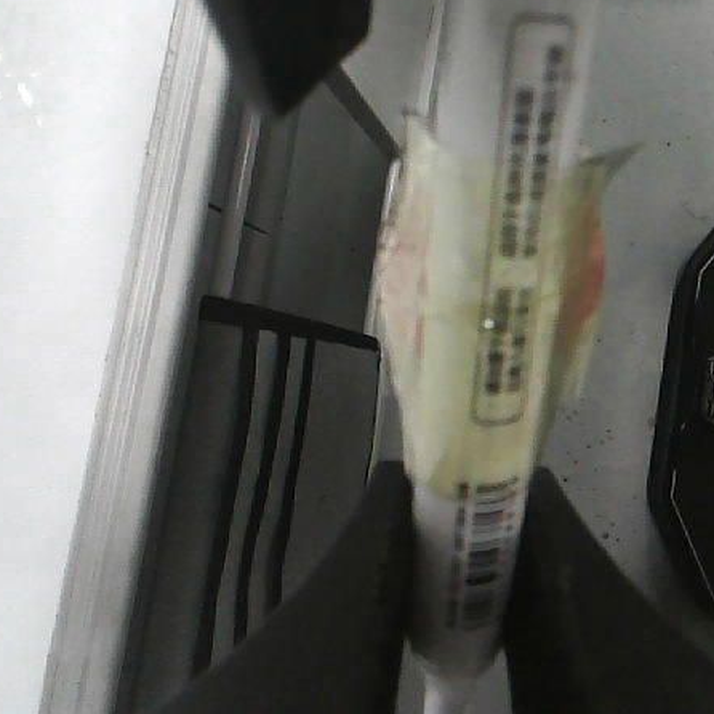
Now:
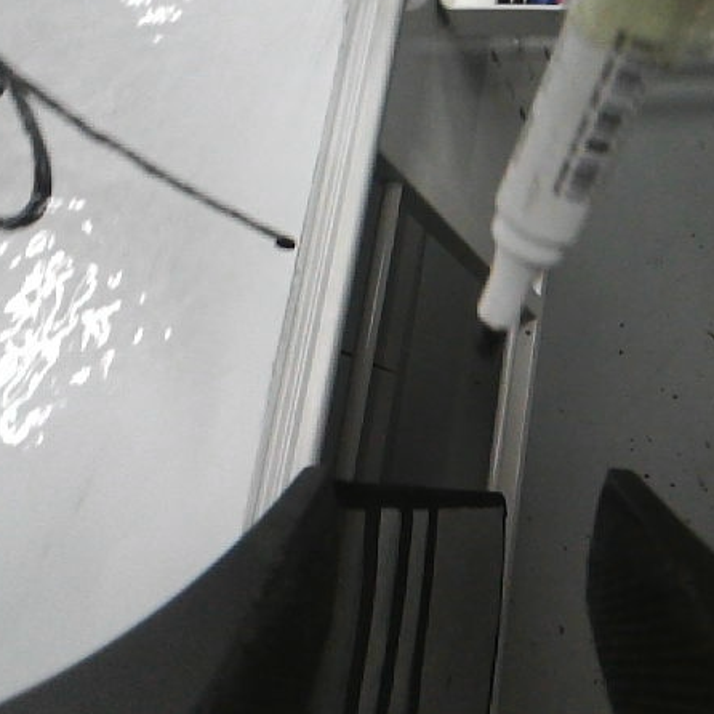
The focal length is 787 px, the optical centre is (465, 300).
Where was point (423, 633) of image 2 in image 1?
[298, 453]
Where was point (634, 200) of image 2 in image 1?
hidden
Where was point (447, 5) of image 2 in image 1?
out of view
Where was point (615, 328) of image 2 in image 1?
hidden
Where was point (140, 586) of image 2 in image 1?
[9, 353]
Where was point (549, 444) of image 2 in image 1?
hidden
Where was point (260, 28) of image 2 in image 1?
out of view
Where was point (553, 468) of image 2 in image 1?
hidden
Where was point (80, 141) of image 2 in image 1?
out of view
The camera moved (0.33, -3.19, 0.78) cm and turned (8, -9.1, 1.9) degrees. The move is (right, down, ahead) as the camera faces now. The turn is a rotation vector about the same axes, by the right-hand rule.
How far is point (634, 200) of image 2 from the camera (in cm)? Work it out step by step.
Match in image 1: hidden, so can't triangulate
Estimated depth ≈ 113.1 cm
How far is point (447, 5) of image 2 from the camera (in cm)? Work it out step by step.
Match in image 1: out of view, so can't triangulate
Estimated depth ≈ 44.6 cm
